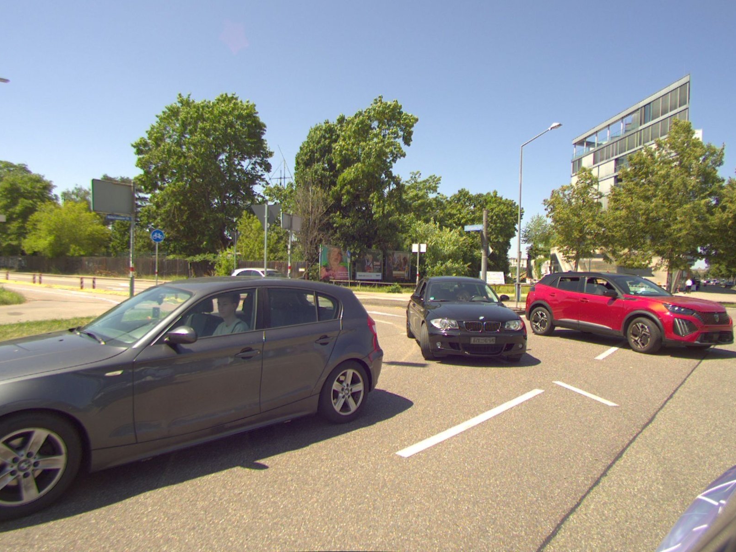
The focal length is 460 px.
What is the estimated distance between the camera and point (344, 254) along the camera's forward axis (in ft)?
125

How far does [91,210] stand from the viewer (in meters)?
15.1

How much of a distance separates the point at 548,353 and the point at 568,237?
24.1m

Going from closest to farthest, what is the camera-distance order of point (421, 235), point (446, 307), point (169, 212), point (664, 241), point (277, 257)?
point (446, 307)
point (664, 241)
point (277, 257)
point (421, 235)
point (169, 212)

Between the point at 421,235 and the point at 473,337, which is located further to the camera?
the point at 421,235

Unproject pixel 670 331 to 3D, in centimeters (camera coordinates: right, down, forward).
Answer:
(555, 99, 871)

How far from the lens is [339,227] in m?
37.7

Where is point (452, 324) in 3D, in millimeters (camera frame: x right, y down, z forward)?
(1399, 768, 7684)

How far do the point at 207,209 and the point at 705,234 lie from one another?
44868mm

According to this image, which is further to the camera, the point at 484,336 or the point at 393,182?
the point at 393,182

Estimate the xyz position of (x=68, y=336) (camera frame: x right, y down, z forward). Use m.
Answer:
(-2.23, 0.43, 3.30)

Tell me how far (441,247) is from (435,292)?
36.4m

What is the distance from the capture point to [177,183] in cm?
4447

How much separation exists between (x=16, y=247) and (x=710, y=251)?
71.7m

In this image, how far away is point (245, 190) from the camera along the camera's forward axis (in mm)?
56104

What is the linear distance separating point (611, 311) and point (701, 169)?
97.8 feet

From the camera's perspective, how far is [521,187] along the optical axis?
29345 millimetres

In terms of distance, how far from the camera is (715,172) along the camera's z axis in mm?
32619

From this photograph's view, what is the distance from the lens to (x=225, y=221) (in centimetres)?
4995

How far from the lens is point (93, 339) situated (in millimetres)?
3394

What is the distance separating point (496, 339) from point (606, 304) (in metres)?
3.92

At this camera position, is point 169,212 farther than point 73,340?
Yes

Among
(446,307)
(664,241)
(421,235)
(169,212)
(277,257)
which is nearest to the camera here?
(446,307)
